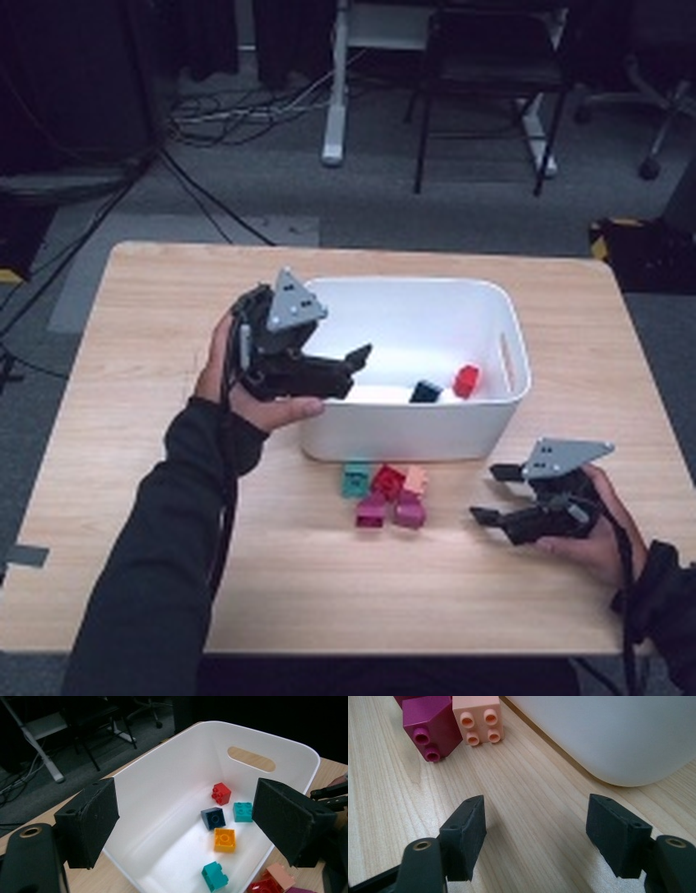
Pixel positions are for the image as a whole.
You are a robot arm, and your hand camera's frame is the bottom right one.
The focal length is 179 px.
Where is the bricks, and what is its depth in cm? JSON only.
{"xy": [475, 720], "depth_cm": 12.4}
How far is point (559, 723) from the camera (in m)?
0.115
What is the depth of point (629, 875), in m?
0.065
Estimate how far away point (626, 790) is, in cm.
12.1
